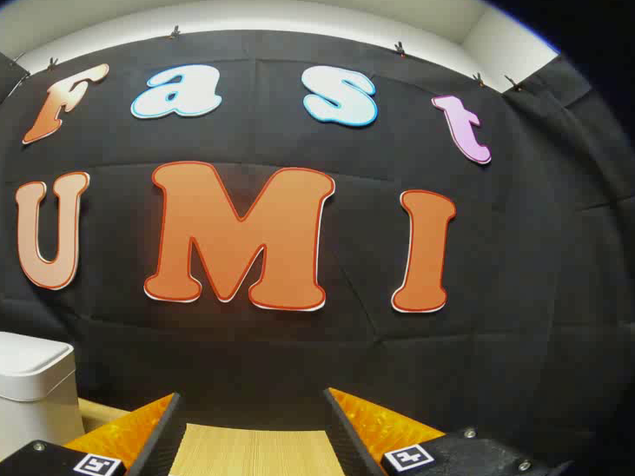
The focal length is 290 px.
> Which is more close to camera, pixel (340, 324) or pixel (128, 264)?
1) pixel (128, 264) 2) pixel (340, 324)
1
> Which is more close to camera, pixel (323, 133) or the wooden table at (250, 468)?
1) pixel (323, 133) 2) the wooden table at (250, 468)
2
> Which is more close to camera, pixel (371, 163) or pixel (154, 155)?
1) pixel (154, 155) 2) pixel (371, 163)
1
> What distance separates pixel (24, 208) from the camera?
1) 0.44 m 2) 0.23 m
1
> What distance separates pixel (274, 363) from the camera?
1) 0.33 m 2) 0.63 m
2
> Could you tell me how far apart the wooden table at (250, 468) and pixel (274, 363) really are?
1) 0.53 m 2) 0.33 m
2
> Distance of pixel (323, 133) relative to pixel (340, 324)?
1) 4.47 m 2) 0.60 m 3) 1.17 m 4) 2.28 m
2
